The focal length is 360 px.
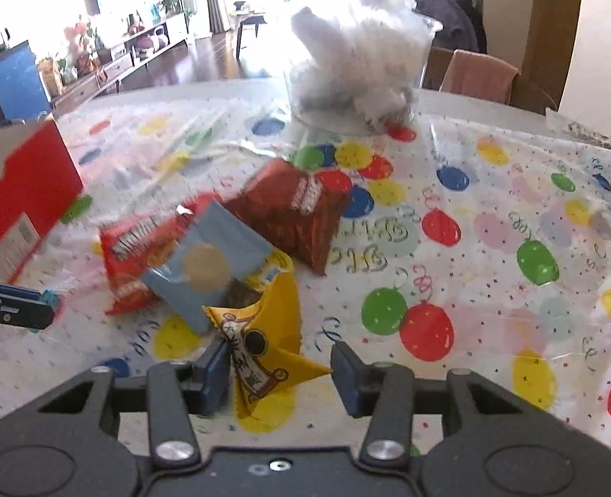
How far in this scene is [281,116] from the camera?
486 mm

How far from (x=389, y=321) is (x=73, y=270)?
290 mm

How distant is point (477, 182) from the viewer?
1.212ft

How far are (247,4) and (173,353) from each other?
381.3 cm

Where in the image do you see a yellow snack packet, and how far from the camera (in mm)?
(263, 346), 128 mm

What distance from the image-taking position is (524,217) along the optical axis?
327mm

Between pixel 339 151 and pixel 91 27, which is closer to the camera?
pixel 339 151

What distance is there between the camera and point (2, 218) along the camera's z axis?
0.265 m

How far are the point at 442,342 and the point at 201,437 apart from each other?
175mm

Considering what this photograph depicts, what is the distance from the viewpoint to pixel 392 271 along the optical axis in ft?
0.930

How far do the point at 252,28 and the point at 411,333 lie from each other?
3.922 meters

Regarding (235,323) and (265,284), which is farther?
(265,284)

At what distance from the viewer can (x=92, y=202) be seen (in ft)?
1.208

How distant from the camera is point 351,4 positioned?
1.120ft

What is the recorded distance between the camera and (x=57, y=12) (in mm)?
1987

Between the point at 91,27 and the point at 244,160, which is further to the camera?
the point at 91,27

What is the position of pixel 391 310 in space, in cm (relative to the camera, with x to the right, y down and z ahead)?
(6.4, 4.6, 25.7)

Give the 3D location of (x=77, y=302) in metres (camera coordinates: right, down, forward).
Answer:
(-0.200, 0.046, 0.266)
